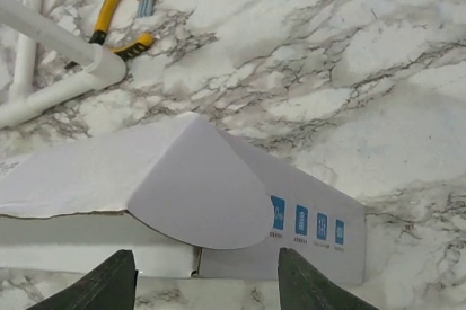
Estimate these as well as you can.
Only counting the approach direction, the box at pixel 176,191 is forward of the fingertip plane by 16 millimetres.
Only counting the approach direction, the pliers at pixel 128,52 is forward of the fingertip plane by 387 millimetres.
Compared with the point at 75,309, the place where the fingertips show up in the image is higher.
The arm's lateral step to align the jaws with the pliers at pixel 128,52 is 103 millimetres left.
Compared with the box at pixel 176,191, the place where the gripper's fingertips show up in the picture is lower.
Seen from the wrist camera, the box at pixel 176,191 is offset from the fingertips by 9 millimetres left.
